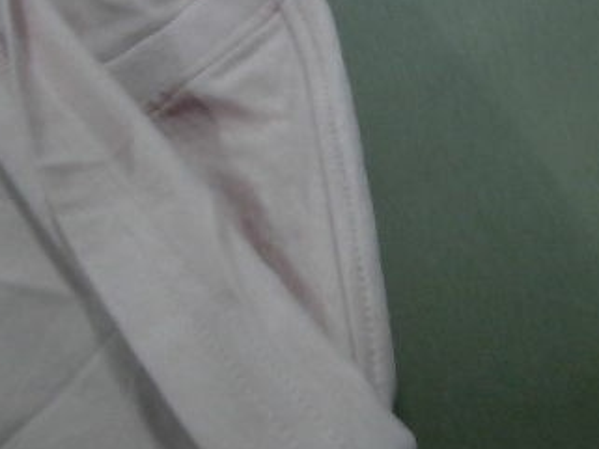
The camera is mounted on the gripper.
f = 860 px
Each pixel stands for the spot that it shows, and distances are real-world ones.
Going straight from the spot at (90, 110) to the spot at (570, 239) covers 12.9 centimeters.
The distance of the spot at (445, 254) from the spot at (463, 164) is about 2.4 centimeters.
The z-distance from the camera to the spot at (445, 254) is 22.3 centimeters.
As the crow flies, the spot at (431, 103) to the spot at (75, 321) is 11.2 centimeters.
